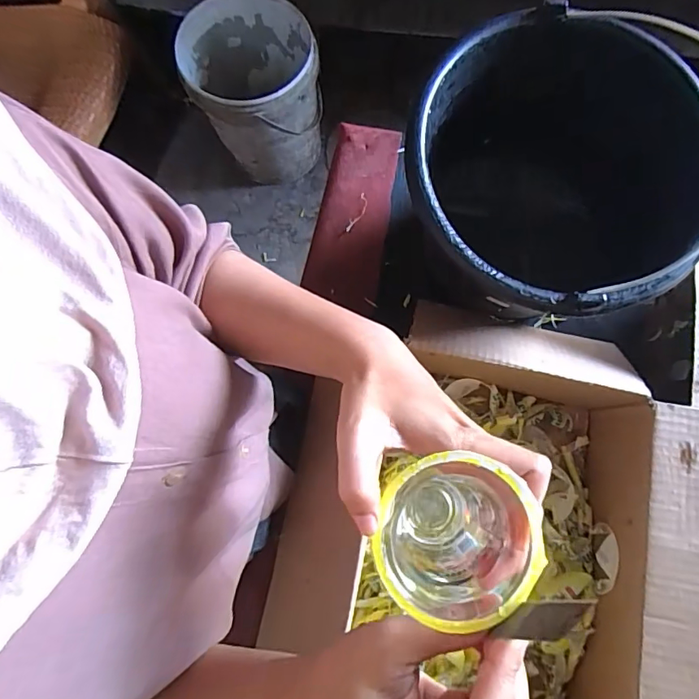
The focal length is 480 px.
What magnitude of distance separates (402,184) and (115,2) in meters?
1.023

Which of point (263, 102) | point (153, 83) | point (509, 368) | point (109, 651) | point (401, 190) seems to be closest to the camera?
point (109, 651)

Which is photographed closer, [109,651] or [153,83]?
[109,651]

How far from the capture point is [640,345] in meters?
0.573

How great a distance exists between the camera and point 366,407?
23.9cm

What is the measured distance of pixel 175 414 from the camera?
0.265 m

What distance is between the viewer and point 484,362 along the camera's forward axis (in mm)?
451

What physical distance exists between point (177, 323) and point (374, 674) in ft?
0.657

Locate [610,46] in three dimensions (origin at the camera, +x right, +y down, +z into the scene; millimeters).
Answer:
(251, -290, 426)

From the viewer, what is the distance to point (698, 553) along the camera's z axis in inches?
15.84

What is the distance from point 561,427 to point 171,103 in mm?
1271

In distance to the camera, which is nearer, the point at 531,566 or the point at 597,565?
the point at 531,566

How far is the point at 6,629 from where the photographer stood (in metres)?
0.192

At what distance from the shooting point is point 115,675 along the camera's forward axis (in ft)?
0.807

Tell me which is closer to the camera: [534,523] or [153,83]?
[534,523]

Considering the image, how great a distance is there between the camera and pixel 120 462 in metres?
0.218

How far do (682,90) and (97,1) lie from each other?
1.295 metres

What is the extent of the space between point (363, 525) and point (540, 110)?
0.508 meters

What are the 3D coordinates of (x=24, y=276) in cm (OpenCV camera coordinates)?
(-13.4, -3.1, 20.8)

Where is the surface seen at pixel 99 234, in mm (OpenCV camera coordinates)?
(-120, -57, 240)

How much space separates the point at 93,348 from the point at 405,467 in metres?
0.150

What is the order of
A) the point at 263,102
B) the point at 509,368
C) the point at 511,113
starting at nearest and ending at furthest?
the point at 509,368 → the point at 511,113 → the point at 263,102

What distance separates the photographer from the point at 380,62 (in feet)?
4.061
